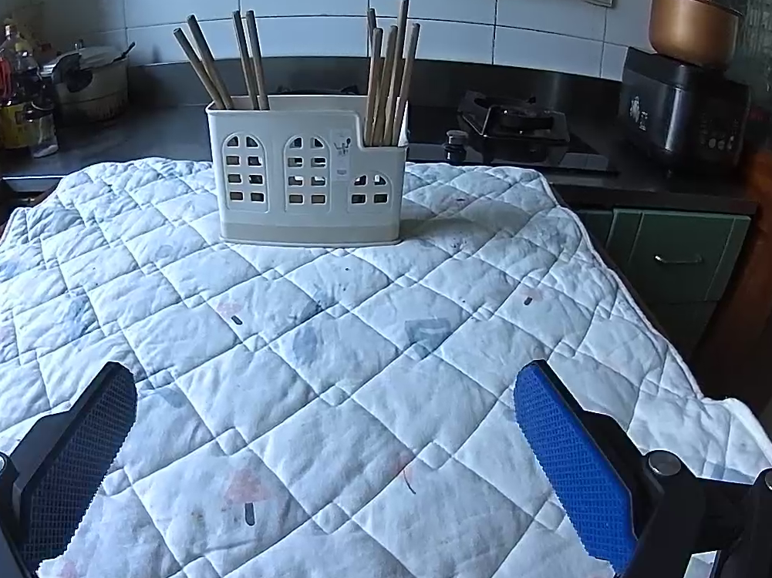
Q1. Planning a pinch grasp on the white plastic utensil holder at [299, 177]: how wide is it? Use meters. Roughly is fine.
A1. approx. 0.19m

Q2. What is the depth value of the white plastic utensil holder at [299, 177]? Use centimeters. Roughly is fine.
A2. approx. 46cm

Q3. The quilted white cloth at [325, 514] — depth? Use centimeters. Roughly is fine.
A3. approx. 23cm

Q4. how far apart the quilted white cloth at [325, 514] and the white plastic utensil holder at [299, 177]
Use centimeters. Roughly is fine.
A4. approx. 31cm

